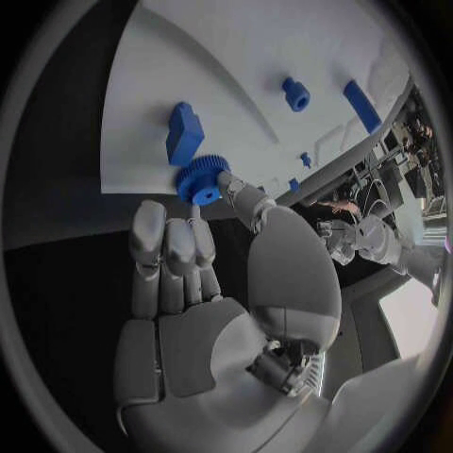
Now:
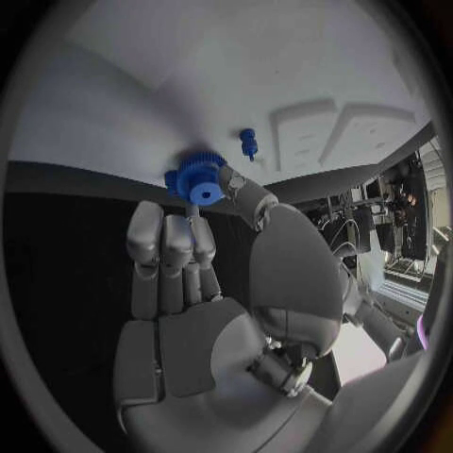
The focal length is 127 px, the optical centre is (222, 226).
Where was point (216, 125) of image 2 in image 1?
[291, 156]
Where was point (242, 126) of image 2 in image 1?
[302, 152]
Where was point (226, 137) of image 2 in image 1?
[294, 159]
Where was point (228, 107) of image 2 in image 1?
[299, 147]
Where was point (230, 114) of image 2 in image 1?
[299, 149]
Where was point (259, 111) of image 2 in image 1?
[310, 144]
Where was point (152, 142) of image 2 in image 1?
[260, 171]
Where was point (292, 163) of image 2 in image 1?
[324, 159]
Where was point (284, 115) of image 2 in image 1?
[321, 141]
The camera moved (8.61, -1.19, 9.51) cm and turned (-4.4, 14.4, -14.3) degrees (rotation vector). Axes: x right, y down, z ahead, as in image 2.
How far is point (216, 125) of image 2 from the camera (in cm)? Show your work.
Same point in image 1: (291, 156)
Lens distortion: too large to triangulate
Depth ≈ 8.9 cm
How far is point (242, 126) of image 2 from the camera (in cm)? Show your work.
Same point in image 1: (302, 152)
Lens distortion: too large to triangulate
Depth ≈ 9.3 cm
